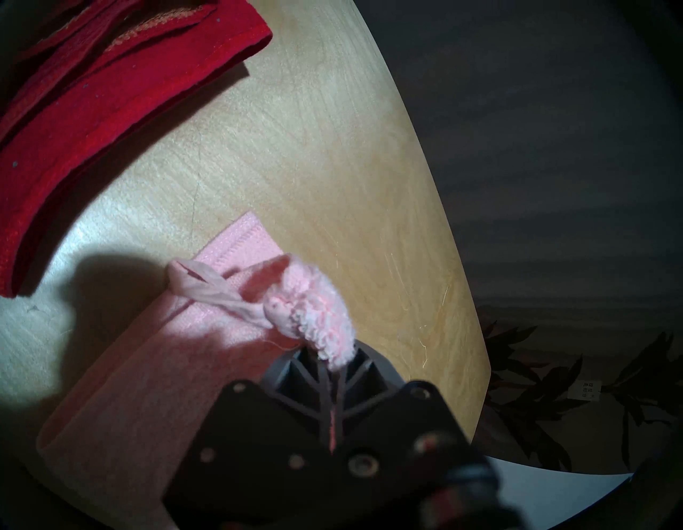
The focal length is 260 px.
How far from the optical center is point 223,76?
0.131 metres

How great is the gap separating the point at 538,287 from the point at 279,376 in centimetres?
113.0

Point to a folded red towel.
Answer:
(92,104)

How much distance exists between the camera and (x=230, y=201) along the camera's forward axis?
136mm

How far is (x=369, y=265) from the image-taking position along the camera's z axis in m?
0.223

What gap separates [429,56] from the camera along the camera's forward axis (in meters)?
0.634

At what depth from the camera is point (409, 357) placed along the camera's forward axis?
0.270 meters

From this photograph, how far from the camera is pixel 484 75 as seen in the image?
594 mm

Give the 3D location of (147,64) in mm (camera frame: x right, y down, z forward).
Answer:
(-72, -75, 78)

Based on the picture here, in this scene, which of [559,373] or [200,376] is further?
[559,373]

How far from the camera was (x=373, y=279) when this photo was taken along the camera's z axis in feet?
0.742

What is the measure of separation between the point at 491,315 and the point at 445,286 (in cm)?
97.5

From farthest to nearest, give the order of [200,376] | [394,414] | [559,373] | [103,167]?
1. [559,373]
2. [200,376]
3. [103,167]
4. [394,414]

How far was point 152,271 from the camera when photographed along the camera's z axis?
10.9 cm

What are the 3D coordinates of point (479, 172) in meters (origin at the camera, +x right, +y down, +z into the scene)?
(0.446, -0.285, 0.773)

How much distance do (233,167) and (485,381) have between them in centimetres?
60.5

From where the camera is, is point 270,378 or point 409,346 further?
point 409,346

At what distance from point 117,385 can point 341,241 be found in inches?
6.22
